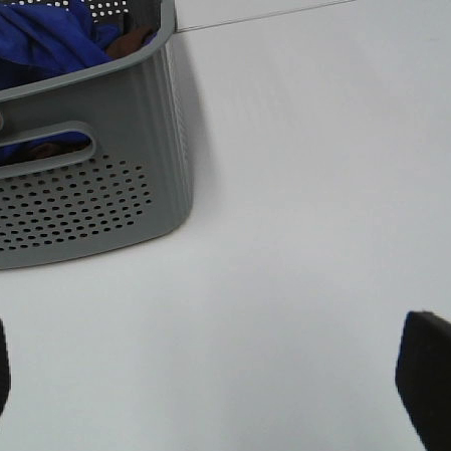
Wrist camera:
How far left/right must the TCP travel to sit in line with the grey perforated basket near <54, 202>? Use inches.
left 4.4 in
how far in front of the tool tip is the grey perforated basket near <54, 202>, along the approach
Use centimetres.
26.8 cm
